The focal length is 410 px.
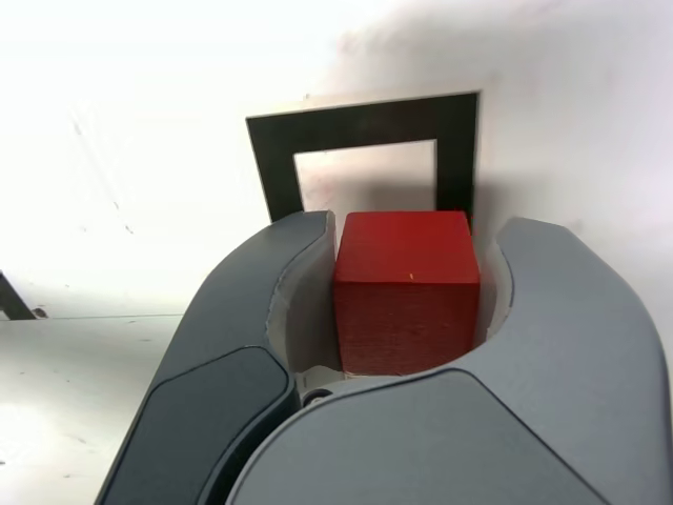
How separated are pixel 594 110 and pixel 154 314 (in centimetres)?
24.9

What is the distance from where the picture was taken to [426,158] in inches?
7.07

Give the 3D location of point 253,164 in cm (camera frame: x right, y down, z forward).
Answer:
(-3.6, -4.1, 18.8)

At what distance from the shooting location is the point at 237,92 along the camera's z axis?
170 mm

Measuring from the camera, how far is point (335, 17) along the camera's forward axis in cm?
15.2

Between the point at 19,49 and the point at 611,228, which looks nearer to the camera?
the point at 19,49

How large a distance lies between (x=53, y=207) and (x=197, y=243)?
0.250 feet

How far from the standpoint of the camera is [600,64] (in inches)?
6.04

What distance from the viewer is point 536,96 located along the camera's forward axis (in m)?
0.161

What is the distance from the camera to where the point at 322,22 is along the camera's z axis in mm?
154

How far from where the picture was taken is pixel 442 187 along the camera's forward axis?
18.7cm

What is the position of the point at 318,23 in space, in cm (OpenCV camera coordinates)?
(-0.6, -8.7, 15.4)

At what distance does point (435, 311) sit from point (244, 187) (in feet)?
0.381

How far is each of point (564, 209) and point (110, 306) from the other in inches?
10.04

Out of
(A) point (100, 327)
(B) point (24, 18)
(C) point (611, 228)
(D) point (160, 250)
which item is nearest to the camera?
(B) point (24, 18)

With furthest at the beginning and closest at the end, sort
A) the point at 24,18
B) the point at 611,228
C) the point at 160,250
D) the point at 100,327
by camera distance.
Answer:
the point at 100,327, the point at 160,250, the point at 611,228, the point at 24,18

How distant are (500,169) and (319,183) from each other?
81 millimetres

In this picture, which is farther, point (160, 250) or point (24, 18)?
point (160, 250)

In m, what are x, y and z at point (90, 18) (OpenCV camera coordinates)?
(-0.095, -0.092, 0.159)

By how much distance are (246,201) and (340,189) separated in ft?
0.151

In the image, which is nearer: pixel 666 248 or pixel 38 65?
pixel 38 65

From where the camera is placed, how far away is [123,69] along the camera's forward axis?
0.555 feet

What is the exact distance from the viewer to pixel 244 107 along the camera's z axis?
0.174 m
